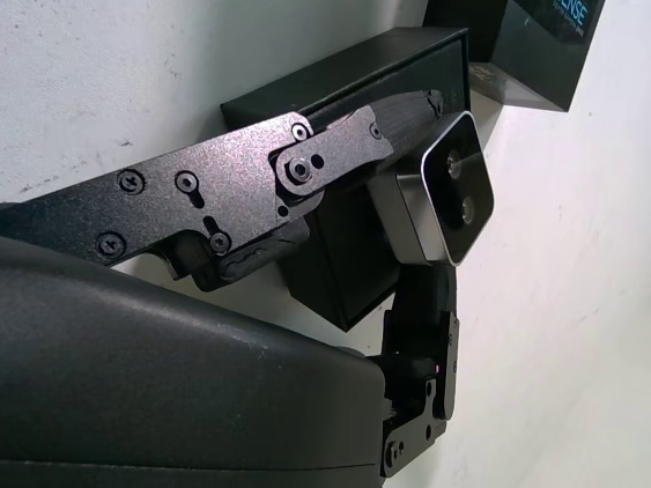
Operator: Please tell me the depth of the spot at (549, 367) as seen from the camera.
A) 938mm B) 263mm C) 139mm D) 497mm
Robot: D) 497mm
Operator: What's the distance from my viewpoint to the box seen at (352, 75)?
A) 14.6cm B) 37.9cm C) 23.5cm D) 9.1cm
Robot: A) 14.6cm
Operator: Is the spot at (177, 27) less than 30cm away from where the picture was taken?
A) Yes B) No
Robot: A) Yes
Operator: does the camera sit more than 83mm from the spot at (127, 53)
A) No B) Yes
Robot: B) Yes
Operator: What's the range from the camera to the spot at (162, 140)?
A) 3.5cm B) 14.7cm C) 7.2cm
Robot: B) 14.7cm
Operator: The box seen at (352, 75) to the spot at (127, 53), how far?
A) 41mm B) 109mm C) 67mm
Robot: C) 67mm
